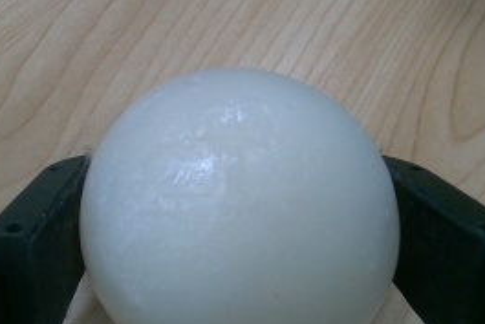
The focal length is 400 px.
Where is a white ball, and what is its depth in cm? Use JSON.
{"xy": [242, 222], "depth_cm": 6.6}
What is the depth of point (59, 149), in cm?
11.9
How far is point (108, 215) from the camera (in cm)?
7.2
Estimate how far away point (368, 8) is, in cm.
13.6
